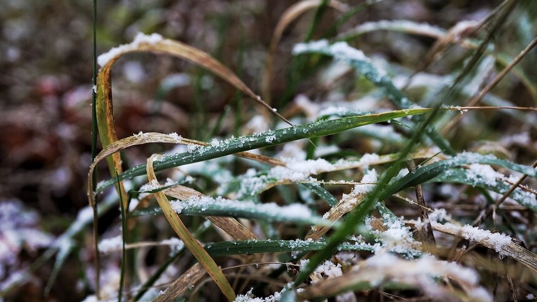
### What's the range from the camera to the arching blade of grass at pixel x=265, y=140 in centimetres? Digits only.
20.7

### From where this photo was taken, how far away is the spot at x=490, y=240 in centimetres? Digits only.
20.9

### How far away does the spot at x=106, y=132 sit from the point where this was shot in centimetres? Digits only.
23.2

